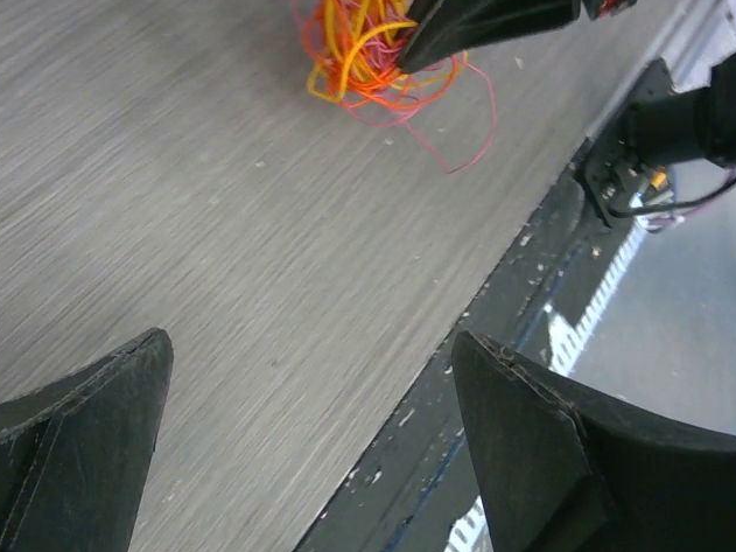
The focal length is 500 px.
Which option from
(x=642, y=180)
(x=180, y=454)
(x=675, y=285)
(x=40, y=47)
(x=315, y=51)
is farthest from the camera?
(x=675, y=285)

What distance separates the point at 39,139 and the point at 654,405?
0.576 metres

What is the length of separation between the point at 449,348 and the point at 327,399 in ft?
0.343

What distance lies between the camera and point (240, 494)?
26.7cm

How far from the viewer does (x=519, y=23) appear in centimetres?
23.0

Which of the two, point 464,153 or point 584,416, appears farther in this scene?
point 464,153

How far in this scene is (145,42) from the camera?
0.786 feet

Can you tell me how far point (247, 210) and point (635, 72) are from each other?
1.484ft

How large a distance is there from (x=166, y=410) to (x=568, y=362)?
1.108 feet

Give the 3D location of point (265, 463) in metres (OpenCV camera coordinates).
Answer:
(-0.057, 0.104, 0.276)

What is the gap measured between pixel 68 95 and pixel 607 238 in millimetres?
447

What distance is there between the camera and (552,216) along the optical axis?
43.7 cm

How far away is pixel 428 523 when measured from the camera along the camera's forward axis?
1.129 ft

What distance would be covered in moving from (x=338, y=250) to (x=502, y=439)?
0.206m

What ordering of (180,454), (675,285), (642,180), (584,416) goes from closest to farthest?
(584,416)
(180,454)
(642,180)
(675,285)

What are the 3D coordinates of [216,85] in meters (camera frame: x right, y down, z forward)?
(-0.080, -0.101, 0.261)

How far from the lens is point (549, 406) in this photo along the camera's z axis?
9.1 cm

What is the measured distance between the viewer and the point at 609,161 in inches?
18.72

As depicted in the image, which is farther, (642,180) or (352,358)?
(642,180)

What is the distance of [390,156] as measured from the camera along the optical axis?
1.090 ft

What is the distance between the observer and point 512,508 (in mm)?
108

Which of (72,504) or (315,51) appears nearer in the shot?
(72,504)

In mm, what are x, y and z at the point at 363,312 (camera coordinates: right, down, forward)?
(-3, 23, 318)
